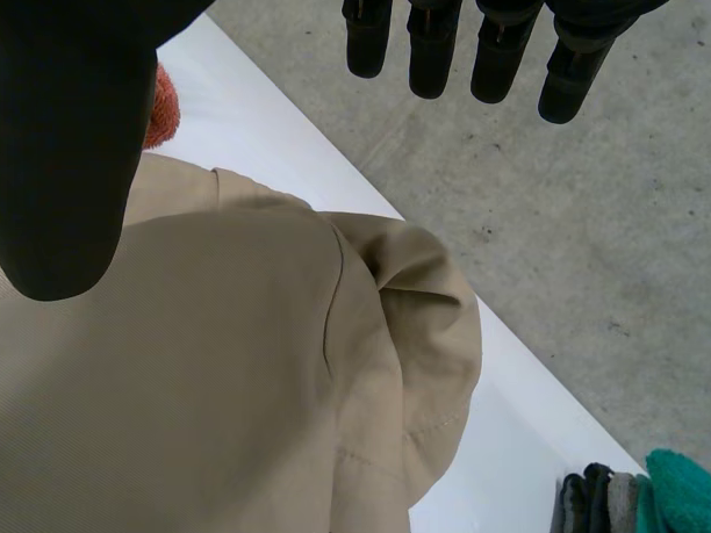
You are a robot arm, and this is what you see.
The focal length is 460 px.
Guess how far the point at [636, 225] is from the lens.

Somewhere near 0.568 metres.

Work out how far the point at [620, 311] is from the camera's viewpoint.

Around 0.597 metres.

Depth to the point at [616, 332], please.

The camera is 0.605 metres from the point at [616, 332].

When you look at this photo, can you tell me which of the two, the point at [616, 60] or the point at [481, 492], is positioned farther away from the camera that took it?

The point at [616, 60].

